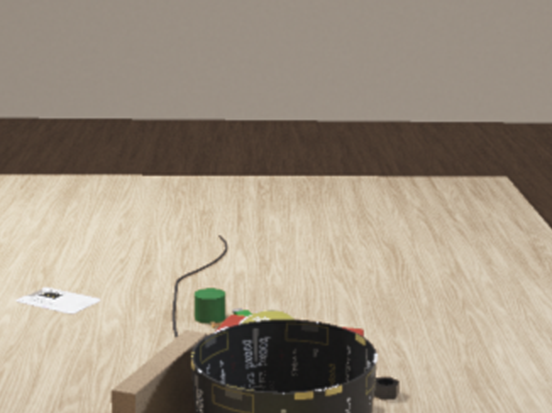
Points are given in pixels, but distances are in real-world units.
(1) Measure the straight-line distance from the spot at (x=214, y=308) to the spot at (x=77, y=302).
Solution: 183 mm
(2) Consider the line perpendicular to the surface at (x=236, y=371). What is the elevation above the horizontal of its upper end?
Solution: 4°
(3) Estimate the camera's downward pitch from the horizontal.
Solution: 16°
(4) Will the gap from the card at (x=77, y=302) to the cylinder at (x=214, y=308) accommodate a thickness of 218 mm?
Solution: No
